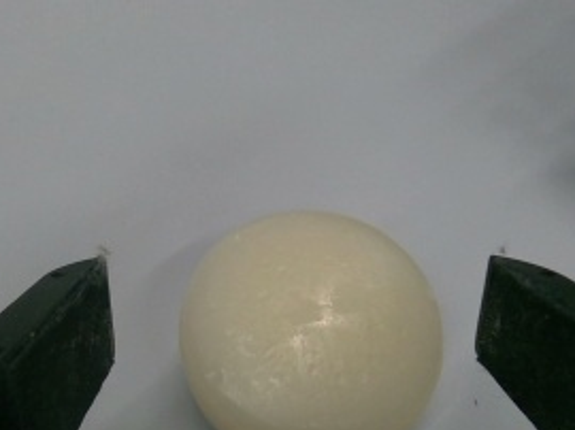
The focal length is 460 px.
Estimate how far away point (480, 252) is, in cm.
16.1
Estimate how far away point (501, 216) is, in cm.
16.9
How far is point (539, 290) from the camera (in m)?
0.08
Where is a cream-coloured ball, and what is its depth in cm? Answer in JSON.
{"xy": [311, 324], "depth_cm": 10.9}
